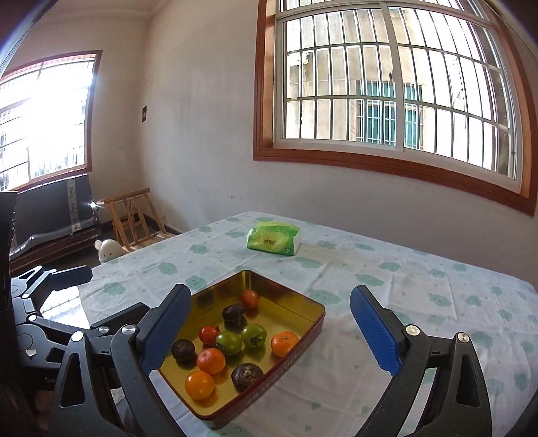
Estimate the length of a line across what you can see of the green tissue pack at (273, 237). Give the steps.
True size ~ 8.4 cm
Edges: (271, 252), (276, 221)
Apparent size = sqrt((276 - 271)**2 + (252 - 221)**2) = 31 px
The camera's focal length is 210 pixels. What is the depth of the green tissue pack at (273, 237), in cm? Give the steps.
Depth = focal length * true size / apparent size = 210 * 8.4 / 31 = 56.9 cm
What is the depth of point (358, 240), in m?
0.64
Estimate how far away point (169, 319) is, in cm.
8.5
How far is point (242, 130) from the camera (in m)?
1.15
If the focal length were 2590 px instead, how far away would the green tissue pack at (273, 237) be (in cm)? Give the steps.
Depth = focal length * true size / apparent size = 2590 * 8.4 / 31 = 701.8 cm
